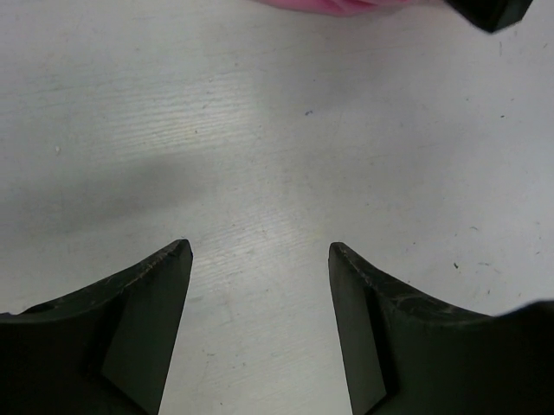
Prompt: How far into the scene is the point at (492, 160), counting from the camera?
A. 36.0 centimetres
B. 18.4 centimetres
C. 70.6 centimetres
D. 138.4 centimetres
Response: A.

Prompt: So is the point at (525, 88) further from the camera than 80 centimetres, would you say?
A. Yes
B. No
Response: B.

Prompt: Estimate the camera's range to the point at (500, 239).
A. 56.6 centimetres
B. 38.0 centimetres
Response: B.

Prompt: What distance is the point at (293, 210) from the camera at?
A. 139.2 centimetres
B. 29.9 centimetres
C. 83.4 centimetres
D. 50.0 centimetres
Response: B.

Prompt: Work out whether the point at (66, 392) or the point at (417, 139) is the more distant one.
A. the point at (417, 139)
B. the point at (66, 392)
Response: A.

